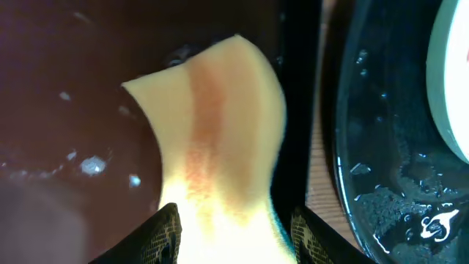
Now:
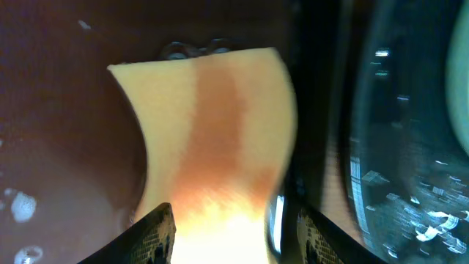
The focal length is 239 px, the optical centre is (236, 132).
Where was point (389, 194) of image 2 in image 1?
[378, 186]
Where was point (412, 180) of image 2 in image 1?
[398, 172]
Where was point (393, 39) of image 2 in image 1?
[372, 44]
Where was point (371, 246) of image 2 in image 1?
[358, 231]
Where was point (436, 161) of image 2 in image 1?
[420, 154]
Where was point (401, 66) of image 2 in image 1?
[383, 66]
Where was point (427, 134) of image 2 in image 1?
[410, 128]
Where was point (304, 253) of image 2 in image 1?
on the gripper
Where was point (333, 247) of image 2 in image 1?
on the gripper
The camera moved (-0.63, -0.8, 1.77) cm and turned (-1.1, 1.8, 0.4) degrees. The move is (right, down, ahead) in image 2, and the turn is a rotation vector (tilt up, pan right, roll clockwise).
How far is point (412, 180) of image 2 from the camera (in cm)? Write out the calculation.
Match in image 1: (398, 172)
Lens distortion: small
Corrected for the turn = (398, 172) rotated by (1.1, -1.8, -0.4) degrees = (387, 165)
Parallax in x = 387 - 412 = -25 px
Pixels from centre = 387 - 236 = 151 px
Depth = (focal length · move right - pixels from centre · move ahead) / parallax = (239 · (-0.63) - 151 · 1.77) / (-25) = (-150.57 - 267.27) / (-25) = -417.84 / (-25) = 16.7 cm
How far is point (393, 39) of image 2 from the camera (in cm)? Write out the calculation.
Match in image 1: (372, 44)
Lens distortion: small
Corrected for the turn = (372, 44) rotated by (1.1, -1.8, -0.4) degrees = (363, 39)
Parallax in x = 363 - 393 = -30 px
Pixels from centre = 363 - 236 = 127 px
Depth = (focal length · move right - pixels from centre · move ahead) / parallax = (239 · (-0.63) - 127 · 1.77) / (-30) = (-150.57 - 224.79) / (-30) = -375.36 / (-30) = 12.5 cm
